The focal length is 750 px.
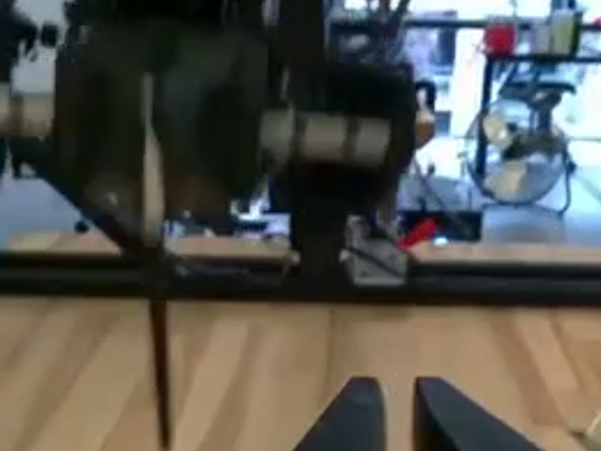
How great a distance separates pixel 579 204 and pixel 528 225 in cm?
49.5

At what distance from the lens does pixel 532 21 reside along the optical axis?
148.59 inches

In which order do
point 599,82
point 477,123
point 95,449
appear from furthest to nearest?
point 599,82, point 477,123, point 95,449

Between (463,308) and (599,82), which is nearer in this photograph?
(463,308)

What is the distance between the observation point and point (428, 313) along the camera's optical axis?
0.661 meters

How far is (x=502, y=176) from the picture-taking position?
144.74 inches

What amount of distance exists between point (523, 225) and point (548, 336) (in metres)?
2.908

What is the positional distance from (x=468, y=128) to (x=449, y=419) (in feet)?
12.773

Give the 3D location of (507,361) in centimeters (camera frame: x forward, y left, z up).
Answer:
(57.4, -16.2, -10.7)

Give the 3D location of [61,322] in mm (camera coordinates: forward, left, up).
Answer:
(649, 204, -84)

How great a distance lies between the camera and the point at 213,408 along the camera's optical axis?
0.514 metres

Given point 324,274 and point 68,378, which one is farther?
point 324,274

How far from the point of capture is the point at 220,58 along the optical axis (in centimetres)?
26.3

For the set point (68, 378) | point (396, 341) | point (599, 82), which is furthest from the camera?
point (599, 82)

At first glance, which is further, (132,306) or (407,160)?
(132,306)

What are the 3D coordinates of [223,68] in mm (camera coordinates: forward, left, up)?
(263, 26, 53)

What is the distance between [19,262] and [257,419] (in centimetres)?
35.9

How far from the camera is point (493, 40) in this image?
150.53 inches

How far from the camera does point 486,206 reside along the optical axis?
364.3 cm

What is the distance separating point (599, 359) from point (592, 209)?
3.306 metres

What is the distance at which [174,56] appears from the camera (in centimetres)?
26.6

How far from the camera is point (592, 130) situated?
4.250 m

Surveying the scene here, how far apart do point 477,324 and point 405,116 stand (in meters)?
0.385
